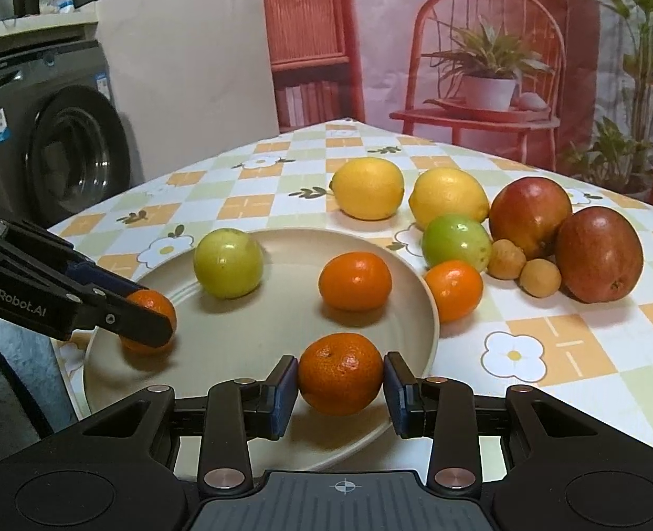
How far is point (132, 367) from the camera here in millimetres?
204

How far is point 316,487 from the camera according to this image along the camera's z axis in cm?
5.5

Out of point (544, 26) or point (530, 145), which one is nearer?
point (544, 26)

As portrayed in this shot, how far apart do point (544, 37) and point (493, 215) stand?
2.657 feet

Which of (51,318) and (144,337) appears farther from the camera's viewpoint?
(144,337)

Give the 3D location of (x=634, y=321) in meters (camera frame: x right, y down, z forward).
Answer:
(0.204, 0.037, 0.199)

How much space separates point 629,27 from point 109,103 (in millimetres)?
1566

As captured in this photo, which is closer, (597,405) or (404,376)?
(404,376)

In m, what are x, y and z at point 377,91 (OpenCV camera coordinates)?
(0.117, -0.413, 0.860)

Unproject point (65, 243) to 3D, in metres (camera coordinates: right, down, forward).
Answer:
(-0.162, -0.014, 0.204)

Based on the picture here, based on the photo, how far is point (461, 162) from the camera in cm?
47.0

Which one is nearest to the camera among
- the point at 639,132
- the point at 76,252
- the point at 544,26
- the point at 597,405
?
the point at 597,405

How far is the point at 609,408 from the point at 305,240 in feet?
0.733

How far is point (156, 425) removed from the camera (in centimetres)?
7.1

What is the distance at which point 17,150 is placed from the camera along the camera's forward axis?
0.719 metres

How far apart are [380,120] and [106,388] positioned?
86.9 centimetres

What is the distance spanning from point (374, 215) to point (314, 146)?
275mm

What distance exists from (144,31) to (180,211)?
41.73 inches

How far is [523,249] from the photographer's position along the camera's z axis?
0.253 m

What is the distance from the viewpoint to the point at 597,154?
877mm

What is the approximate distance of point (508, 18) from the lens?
2.369 ft

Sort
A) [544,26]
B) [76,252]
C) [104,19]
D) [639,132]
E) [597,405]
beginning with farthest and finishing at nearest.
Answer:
1. [104,19]
2. [639,132]
3. [544,26]
4. [76,252]
5. [597,405]

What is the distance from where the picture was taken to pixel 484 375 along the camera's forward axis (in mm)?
187
